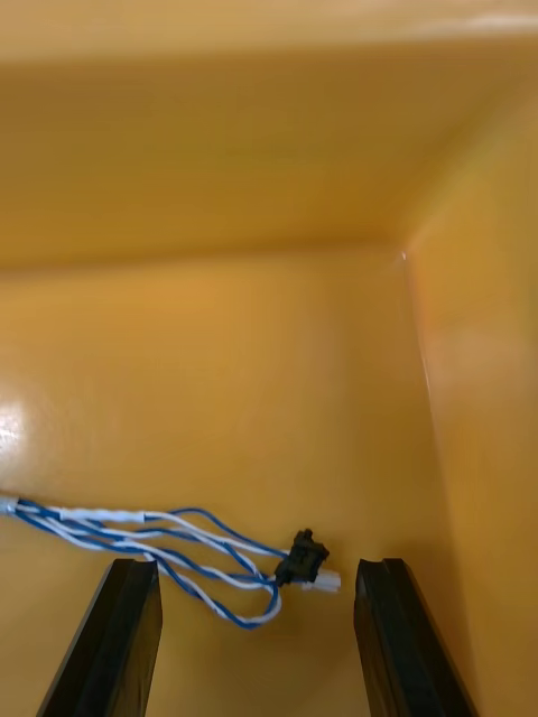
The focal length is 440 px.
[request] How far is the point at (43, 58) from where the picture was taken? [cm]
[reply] 7 cm
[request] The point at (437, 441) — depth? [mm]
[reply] 124 mm
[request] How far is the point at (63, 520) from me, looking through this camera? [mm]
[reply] 113 mm
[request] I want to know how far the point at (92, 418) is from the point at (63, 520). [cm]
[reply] 3 cm
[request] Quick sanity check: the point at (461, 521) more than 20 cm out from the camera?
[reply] no
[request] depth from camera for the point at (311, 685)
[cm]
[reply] 11 cm
